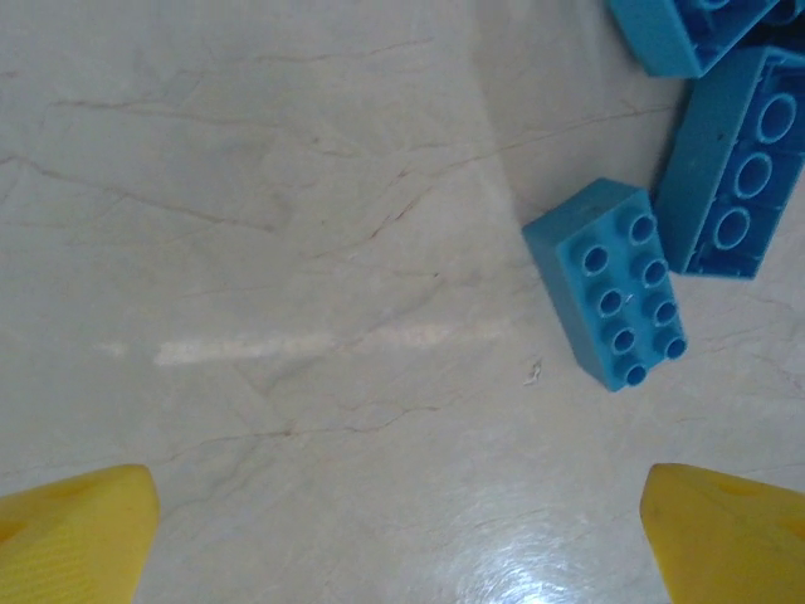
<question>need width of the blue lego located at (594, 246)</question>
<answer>Roughly 35mm</answer>
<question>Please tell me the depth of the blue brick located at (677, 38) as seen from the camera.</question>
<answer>Roughly 120mm</answer>
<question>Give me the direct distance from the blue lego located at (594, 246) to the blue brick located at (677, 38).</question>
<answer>Roughly 54mm</answer>
